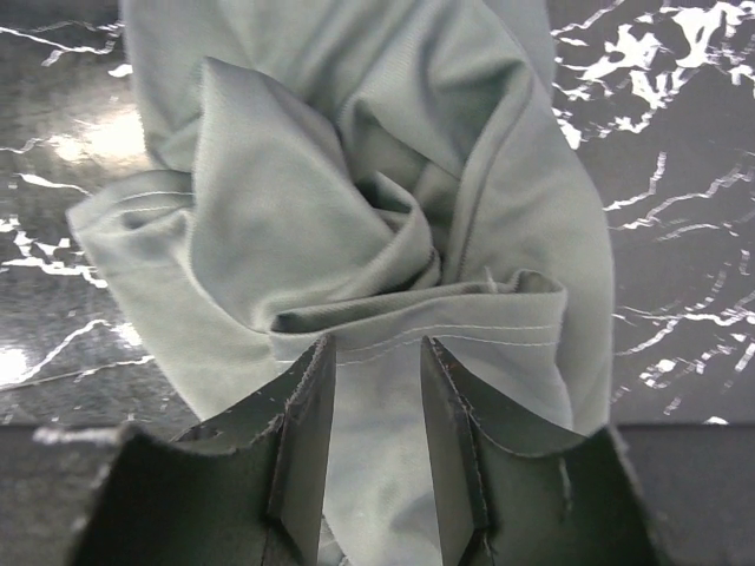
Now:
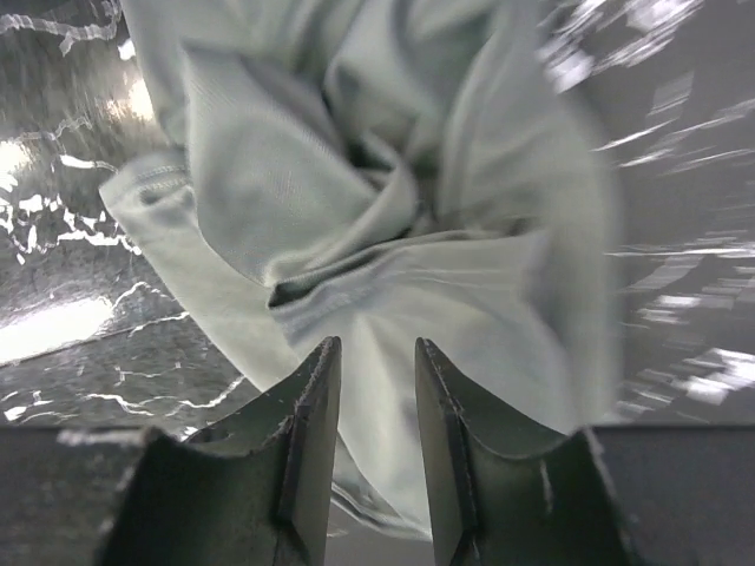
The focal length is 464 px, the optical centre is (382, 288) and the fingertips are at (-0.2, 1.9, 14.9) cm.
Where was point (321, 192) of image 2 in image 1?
[334, 228]
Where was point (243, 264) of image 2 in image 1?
[233, 302]
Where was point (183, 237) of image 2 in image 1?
[159, 272]
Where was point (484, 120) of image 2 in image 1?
[500, 170]
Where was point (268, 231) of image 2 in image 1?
[268, 266]
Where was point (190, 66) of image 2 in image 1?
[210, 79]
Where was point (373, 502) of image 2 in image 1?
out of view
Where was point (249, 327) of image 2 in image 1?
[224, 376]
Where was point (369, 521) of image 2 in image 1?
out of view
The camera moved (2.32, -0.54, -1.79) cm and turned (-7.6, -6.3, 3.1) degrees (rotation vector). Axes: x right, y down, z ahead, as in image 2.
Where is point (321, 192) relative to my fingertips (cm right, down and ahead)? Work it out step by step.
In image 1: (334, 228)
Lens distortion: small
With the camera's turn undone = (334, 228) rotated by (7.6, 6.3, -3.1) degrees = (380, 166)
Shift in x = 380 − 321 = 59 px
Pixels from centre = 380 − 382 = -2 px
Depth = (focal length × move right − pixels from centre × move ahead) / shift = (464 × 2.32 − (-2) × (-1.79)) / 59 = (1076.48 − 3.58) / 59 = 1072.9 / 59 = 18.2 cm
Right of the camera = (x − centre x) × depth / focal length = (321 − 382) × 18.2 / 464 = -2.4 cm
Down from the camera = (y − centre y) × depth / focal length = (192 − 288) × 18.2 / 464 = -3.8 cm
From the fingertips = (right, down, depth) − fingertips = (-2.4, -3.8, 18.2) − (-0.2, 1.9, 14.9) = (-2.2, -5.7, 3.3) cm
Is that point where the fingertips would close? no
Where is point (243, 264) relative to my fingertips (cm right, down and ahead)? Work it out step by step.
In image 1: (233, 302)
Lens distortion: small
With the camera's turn undone = (233, 302) rotated by (7.6, 6.3, -3.1) degrees = (286, 247)
Shift in x = 286 − 243 = 43 px
Pixels from centre = 286 − 382 = -96 px
Depth = (focal length × move right − pixels from centre × move ahead) / shift = (464 × 2.32 − (-96) × (-1.79)) / 43 = (1076.48 − 171.84) / 43 = 904.64 / 43 = 21.0 cm
Right of the camera = (x − centre x) × depth / focal length = (243 − 382) × 21.0 / 464 = -6.3 cm
Down from the camera = (y − centre y) × depth / focal length = (264 − 288) × 21.0 / 464 = -1.1 cm
From the fingertips = (right, down, depth) − fingertips = (-6.3, -1.1, 21.0) − (-0.2, 1.9, 14.9) = (-6.1, -3.0, 6.1) cm
Is that point where the fingertips would close? no
